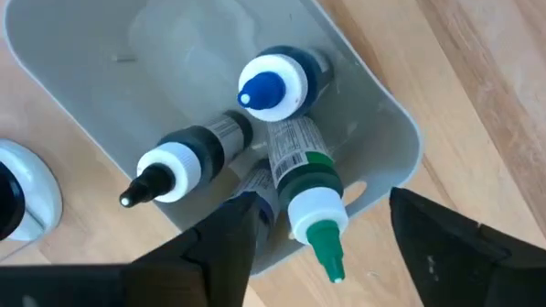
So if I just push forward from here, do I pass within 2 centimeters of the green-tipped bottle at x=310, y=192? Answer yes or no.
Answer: yes
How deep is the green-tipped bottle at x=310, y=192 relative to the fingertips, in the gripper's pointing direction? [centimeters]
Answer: ~1.3 centimeters
